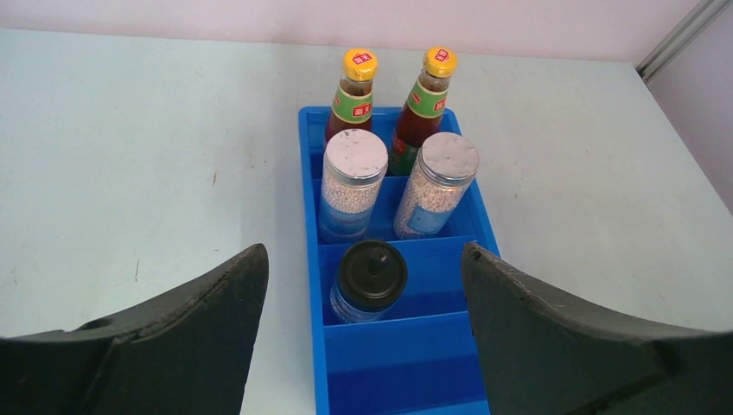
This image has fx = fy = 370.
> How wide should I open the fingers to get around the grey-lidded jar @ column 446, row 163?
5.5 centimetres.
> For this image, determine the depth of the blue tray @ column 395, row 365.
39.5 centimetres.
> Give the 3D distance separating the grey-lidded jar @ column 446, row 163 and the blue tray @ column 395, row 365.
21.9 centimetres.
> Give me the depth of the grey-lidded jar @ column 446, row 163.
34.7 centimetres.
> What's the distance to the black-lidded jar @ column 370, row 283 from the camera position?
32.0 centimetres.
